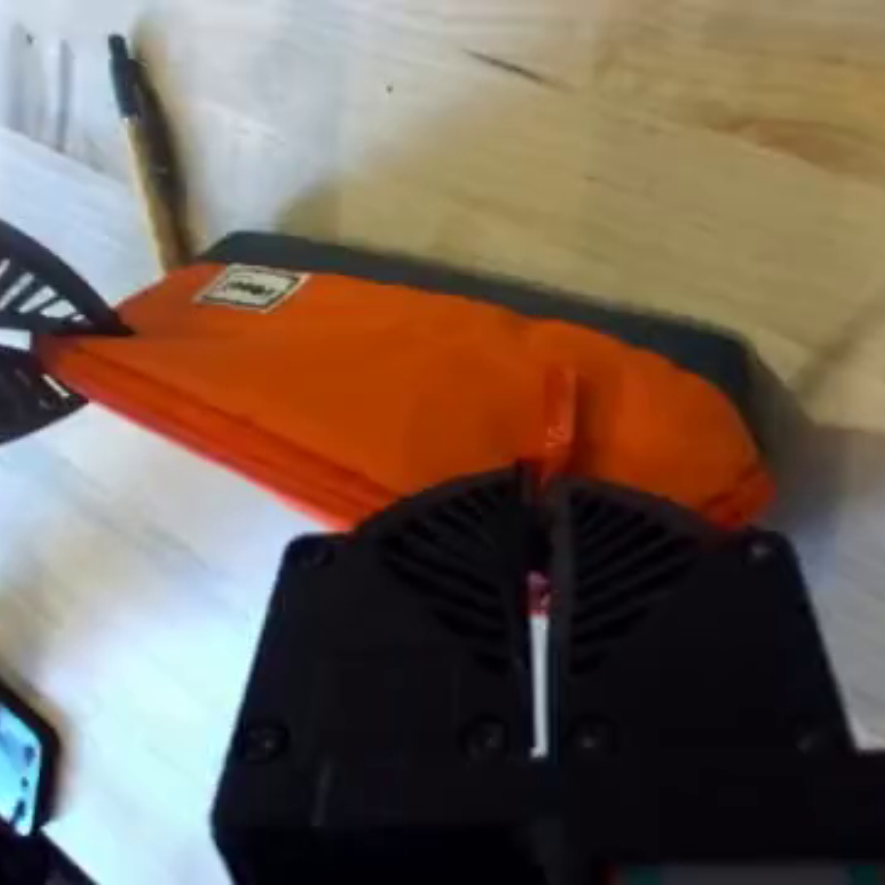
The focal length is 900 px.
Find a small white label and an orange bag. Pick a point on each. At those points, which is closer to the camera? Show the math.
Small white label: pixel (251, 286), depth ≈ 28.5 cm
Orange bag: pixel (365, 389), depth ≈ 23.1 cm
Depths: 23.1 < 28.5
Closer: orange bag
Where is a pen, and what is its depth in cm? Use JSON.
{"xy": [141, 114], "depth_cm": 35.5}
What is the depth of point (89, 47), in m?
0.374
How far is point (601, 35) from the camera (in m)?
0.264
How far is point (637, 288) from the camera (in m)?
0.272
